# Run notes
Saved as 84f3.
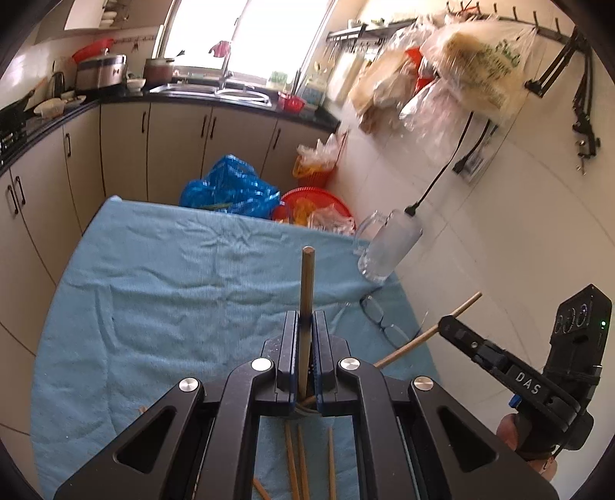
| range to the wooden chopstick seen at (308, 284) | 5.3 inches |
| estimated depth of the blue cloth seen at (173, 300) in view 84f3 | 12.3 inches |
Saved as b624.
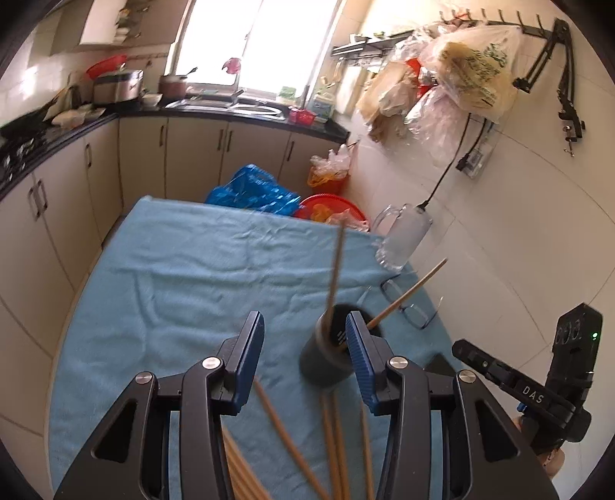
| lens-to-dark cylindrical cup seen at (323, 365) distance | 10.1 inches |
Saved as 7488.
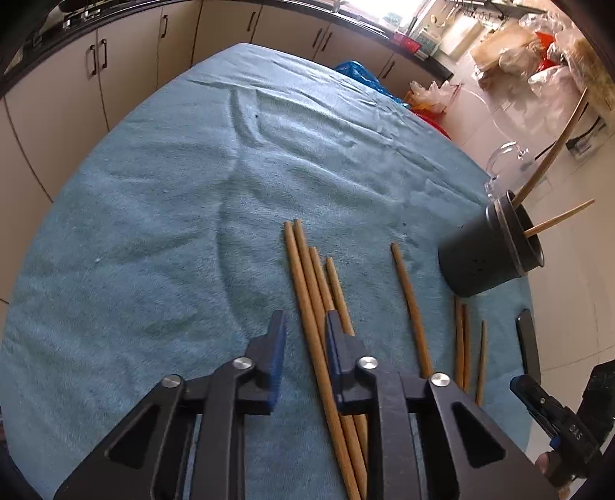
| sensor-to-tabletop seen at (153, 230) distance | 5.1 inches |
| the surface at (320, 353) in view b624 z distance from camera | 10.0 inches |
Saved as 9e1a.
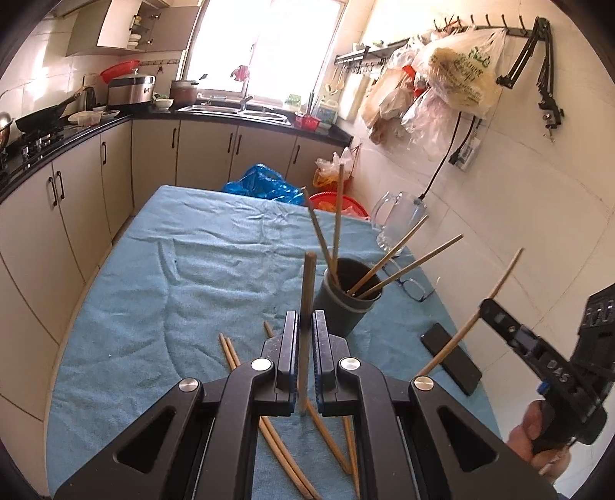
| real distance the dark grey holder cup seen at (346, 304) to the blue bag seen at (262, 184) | 29.7 inches |
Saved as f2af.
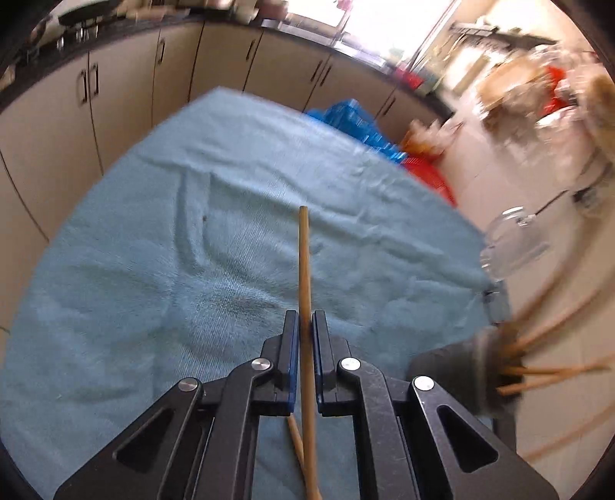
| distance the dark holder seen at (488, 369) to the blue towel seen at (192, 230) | 10.1 inches |
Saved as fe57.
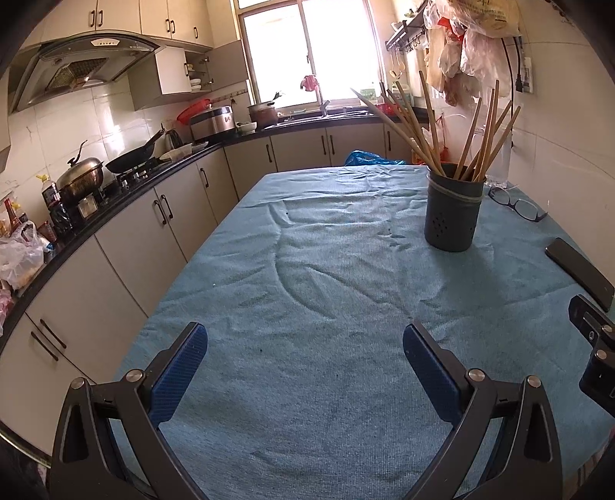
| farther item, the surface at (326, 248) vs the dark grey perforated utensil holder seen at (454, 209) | the surface at (326, 248) |
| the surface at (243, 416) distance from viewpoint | 5.8 inches |
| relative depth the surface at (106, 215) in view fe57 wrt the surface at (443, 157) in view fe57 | -17.7 inches |
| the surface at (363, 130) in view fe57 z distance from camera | 51.1 inches |
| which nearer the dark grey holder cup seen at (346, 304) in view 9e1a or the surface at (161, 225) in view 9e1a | the dark grey holder cup seen at (346, 304) in view 9e1a |
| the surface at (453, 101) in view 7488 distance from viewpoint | 32.2 inches |
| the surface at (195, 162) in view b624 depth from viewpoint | 48.2 inches |
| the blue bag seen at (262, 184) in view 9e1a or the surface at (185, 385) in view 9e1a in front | the surface at (185, 385) in view 9e1a |
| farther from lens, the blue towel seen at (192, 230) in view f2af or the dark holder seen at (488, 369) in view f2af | the blue towel |
